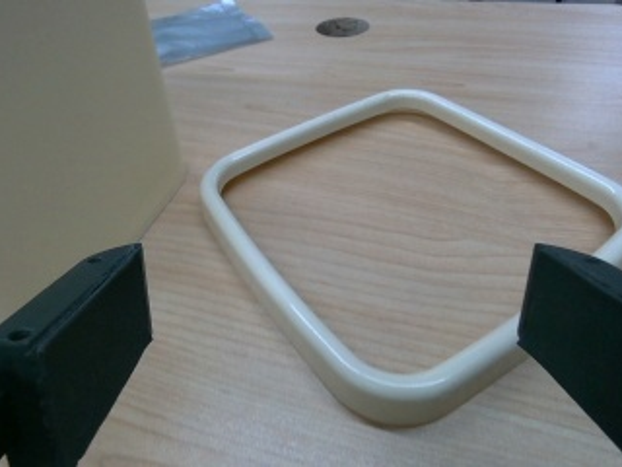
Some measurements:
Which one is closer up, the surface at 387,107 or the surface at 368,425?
the surface at 368,425

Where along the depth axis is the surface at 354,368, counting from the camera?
approximately 0.137 m

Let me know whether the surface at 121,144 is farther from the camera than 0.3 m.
no

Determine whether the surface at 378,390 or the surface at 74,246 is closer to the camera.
the surface at 378,390

